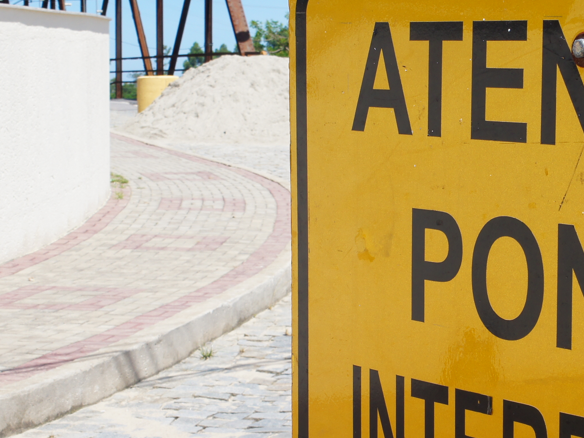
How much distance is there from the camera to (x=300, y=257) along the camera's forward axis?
57.6 inches

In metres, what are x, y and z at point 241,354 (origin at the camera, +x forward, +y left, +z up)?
(6.77, 0.32, -0.88)

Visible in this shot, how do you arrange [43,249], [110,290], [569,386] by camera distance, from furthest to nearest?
[43,249] → [110,290] → [569,386]

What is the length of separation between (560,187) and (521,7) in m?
0.21

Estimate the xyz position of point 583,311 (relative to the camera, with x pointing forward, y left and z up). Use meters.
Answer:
(1.14, -0.33, -0.10)

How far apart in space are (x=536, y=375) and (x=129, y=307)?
21.0ft

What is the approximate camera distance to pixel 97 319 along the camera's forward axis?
709 centimetres

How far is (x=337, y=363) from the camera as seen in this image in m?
1.41

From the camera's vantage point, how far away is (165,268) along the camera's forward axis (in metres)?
8.93

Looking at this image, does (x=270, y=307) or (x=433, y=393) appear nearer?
(x=433, y=393)

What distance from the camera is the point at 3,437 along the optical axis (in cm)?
524

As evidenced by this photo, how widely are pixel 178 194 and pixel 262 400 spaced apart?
806cm

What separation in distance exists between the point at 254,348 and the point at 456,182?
18.7ft

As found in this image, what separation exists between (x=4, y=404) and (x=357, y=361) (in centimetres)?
419

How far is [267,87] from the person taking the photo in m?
24.6

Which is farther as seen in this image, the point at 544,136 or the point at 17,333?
the point at 17,333

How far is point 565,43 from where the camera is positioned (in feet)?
3.76

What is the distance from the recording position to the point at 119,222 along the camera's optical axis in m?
11.4

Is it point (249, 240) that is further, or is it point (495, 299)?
point (249, 240)

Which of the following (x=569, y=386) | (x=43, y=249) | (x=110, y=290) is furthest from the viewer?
(x=43, y=249)

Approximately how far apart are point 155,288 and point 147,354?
1811 mm

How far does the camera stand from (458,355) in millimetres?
1265

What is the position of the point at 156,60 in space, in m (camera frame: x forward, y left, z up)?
(35.04, 4.54, 5.33)
